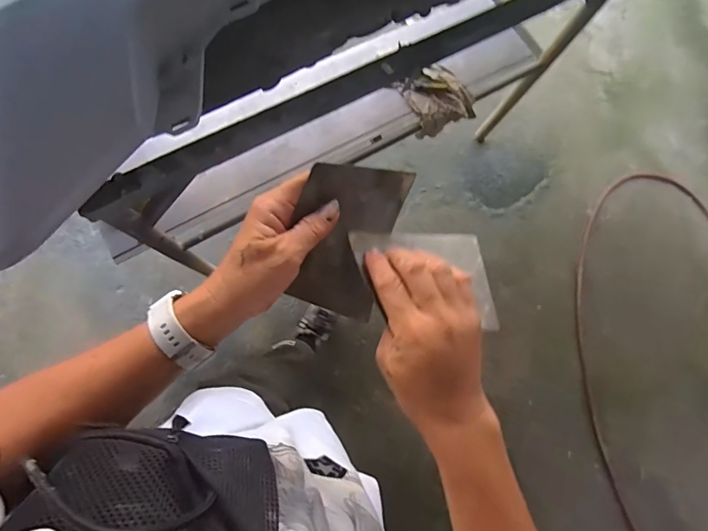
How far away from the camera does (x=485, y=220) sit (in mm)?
1532

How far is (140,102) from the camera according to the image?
448 mm

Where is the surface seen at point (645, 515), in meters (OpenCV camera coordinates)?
(0.930, 0.789, 1.430)

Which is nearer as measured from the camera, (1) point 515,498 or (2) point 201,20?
(1) point 515,498

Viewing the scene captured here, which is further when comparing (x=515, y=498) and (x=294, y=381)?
(x=294, y=381)

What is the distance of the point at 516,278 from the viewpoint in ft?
4.95

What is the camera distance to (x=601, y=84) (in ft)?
5.27

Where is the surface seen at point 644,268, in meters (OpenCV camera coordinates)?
(1.028, 0.004, 1.516)

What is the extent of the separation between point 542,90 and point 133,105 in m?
1.65

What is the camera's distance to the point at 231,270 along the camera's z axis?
320 millimetres

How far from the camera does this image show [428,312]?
0.32 metres

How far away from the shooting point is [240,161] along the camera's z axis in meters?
0.97

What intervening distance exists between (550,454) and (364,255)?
138.8 centimetres

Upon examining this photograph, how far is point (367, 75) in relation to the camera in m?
0.69

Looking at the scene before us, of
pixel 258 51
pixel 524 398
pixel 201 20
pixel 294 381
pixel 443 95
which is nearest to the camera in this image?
pixel 201 20

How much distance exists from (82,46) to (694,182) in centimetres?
192.5

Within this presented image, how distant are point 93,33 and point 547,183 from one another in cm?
151.9

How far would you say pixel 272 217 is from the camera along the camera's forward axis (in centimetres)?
32.7

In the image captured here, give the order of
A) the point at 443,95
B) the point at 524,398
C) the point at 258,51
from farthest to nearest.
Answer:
the point at 524,398 → the point at 443,95 → the point at 258,51

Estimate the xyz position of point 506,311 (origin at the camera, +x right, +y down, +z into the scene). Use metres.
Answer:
(0.539, 0.156, 1.516)

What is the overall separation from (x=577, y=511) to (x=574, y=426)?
0.823 ft

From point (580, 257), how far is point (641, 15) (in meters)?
1.05

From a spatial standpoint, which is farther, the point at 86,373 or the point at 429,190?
the point at 429,190
